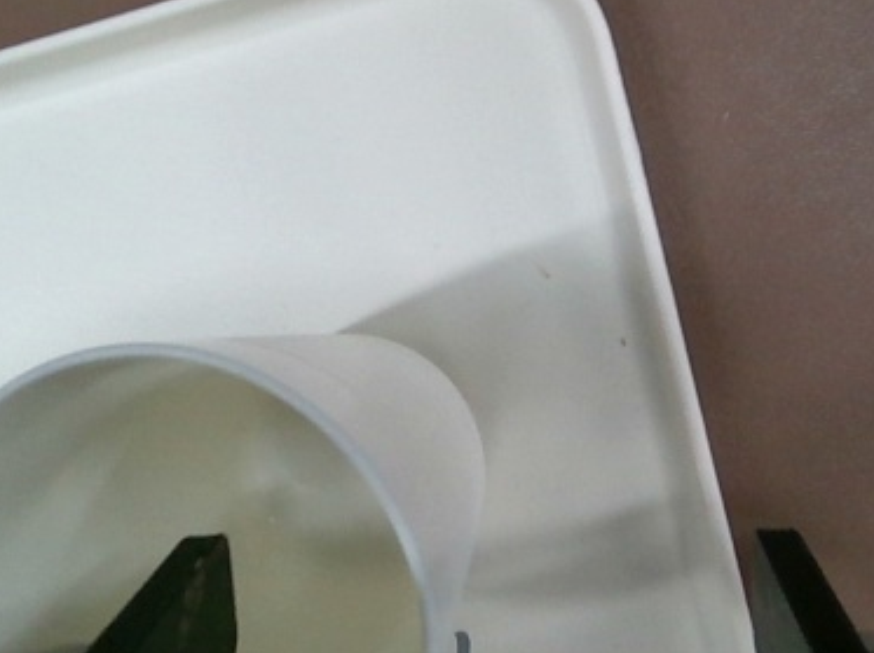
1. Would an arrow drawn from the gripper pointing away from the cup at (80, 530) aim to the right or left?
Right
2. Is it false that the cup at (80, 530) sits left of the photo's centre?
No
